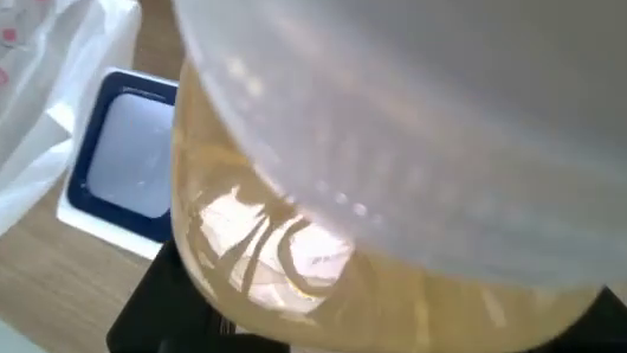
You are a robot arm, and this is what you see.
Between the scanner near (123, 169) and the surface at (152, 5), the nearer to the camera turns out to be the scanner near (123, 169).
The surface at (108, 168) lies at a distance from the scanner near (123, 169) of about 11 mm.
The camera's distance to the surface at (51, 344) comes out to 271 mm.
